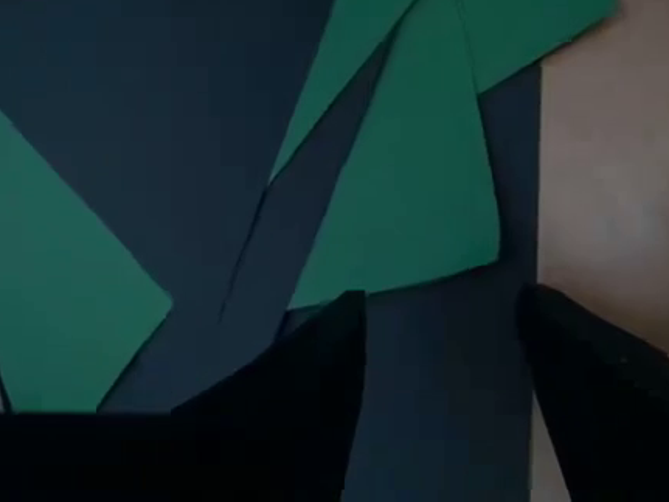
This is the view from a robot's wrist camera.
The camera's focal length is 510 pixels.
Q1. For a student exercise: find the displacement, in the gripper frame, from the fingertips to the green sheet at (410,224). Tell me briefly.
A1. Approximately 0.6 centimeters left, 1.1 centimeters up and 2.3 centimeters forward.

